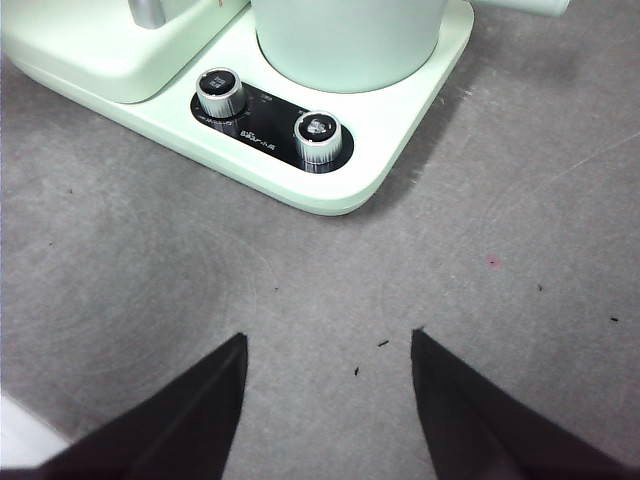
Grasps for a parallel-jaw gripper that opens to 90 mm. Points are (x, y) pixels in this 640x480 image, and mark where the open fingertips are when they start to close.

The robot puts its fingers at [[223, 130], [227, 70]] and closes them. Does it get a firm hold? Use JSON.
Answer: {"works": true}

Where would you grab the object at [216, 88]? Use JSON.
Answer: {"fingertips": [[186, 108], [259, 91]]}

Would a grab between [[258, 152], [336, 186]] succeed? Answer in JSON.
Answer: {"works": false, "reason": "misses"}

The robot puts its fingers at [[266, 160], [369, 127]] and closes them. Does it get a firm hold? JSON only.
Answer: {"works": true}

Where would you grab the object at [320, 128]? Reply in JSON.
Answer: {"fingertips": [[281, 143], [356, 141]]}

